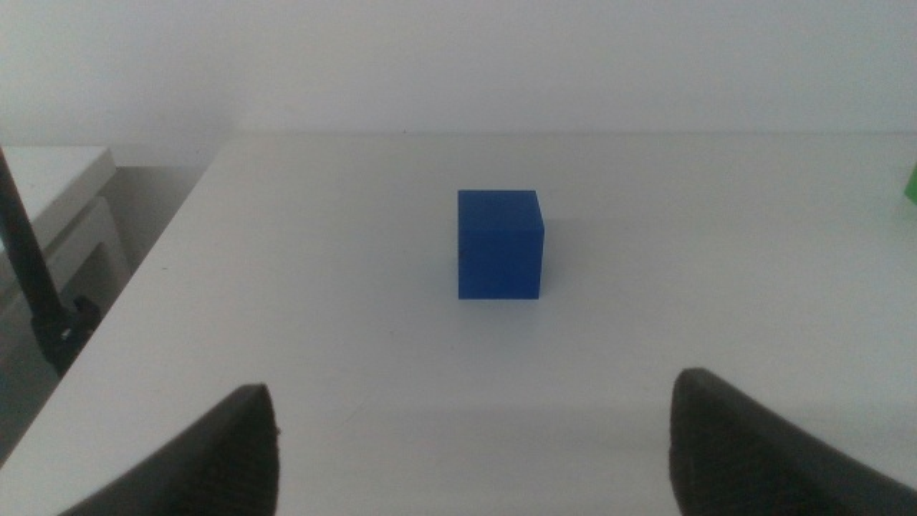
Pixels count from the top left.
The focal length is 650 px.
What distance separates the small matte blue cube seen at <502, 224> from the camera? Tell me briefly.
It's roughly 37.2 centimetres from the lens.
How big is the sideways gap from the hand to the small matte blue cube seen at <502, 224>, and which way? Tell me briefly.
About 2.2 centimetres to the right, I think.
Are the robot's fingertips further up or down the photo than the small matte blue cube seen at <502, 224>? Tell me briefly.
The robot's fingertips are further down in the photo.
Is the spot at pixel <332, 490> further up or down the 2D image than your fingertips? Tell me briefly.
In the 2D image, the spot at pixel <332, 490> appears further down.
